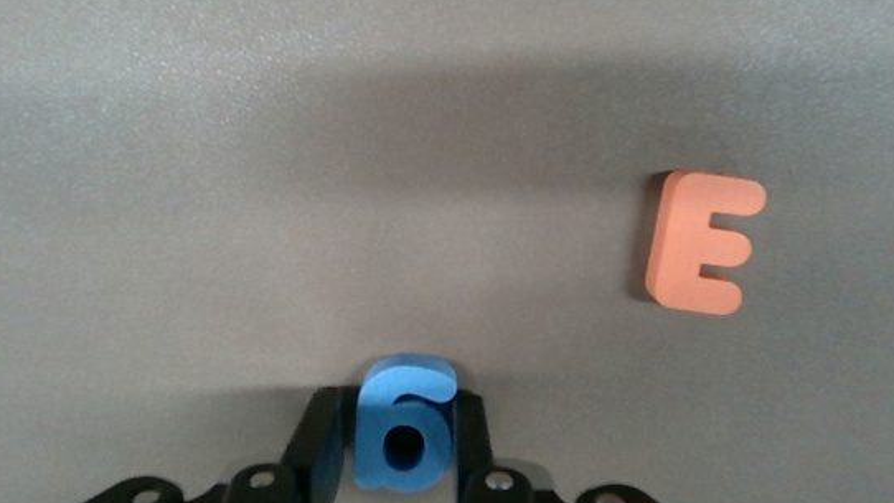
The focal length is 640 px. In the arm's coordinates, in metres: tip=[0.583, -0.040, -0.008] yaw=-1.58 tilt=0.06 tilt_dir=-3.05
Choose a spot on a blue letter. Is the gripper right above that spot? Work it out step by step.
Blue letter: at (403, 419)
Spot straight below the gripper: (395, 449)
Gap right in the picture ≈ 0.003 m
Gap up in the picture ≈ 0.014 m
Picture right, in the arm's axes = (cos(yaw), sin(yaw)) = (cos(-1.58), sin(-1.58)) = (-0.009, -1.000)
Picture up, in the arm's axes = (-sin(yaw), cos(yaw)) = (1.000, -0.009)
Move = gap right × picture right + gap up × picture up = 0.003 × (-0.009, -1.000) + 0.014 × (1.000, -0.009) = (0.014, -0.003) m
Target = tip + move = (0.583, -0.040) + (0.014, -0.003) = (0.597, -0.043) m
Distance to move = √(0.014² + (-0.003)²) = 0.014 m
Lined up (within 0.02 m)? 0.014 < 0.02, so yes
